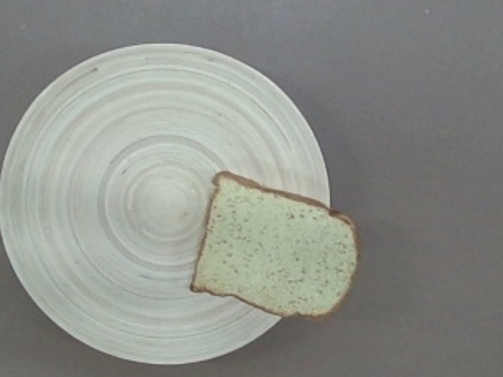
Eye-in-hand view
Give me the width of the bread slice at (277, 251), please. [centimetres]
13.8 cm.
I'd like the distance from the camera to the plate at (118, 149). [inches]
22.9 in.
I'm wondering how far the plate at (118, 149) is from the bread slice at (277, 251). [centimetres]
17.3 cm.
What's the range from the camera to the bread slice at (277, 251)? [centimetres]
56.4 cm.
